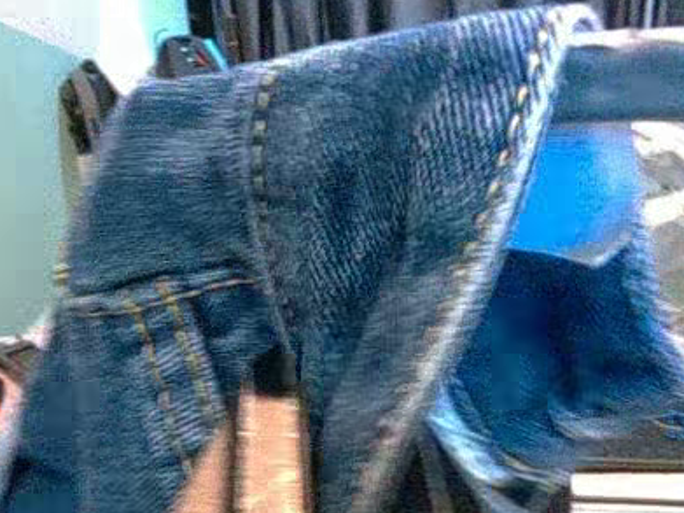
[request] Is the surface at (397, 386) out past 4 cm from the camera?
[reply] Yep.
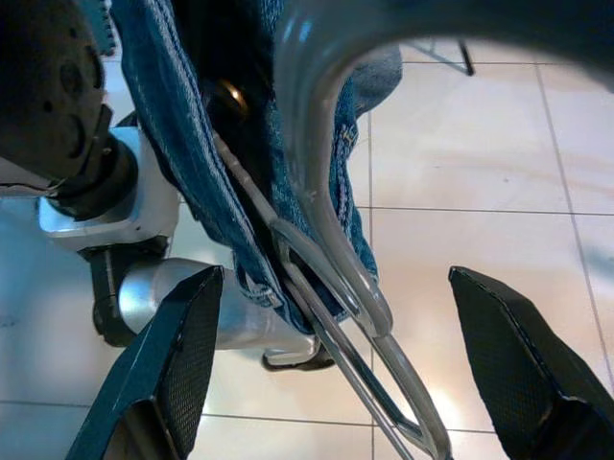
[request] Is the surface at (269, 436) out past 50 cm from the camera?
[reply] Yep.
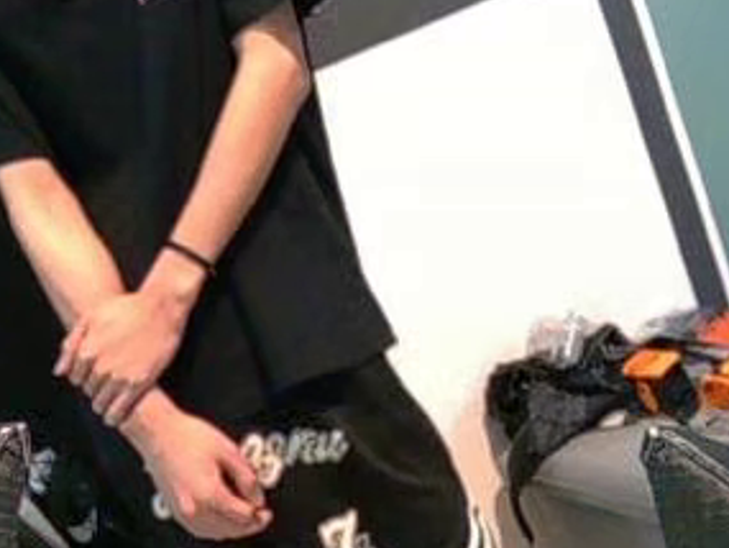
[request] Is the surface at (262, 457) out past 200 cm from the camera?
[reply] Nope.
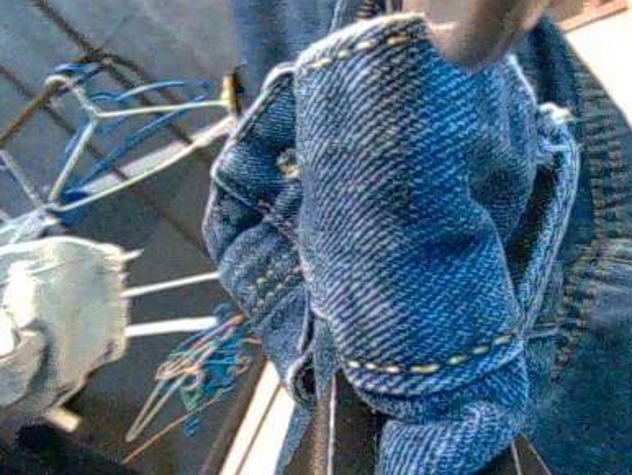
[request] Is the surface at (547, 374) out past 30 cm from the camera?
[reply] Nope.
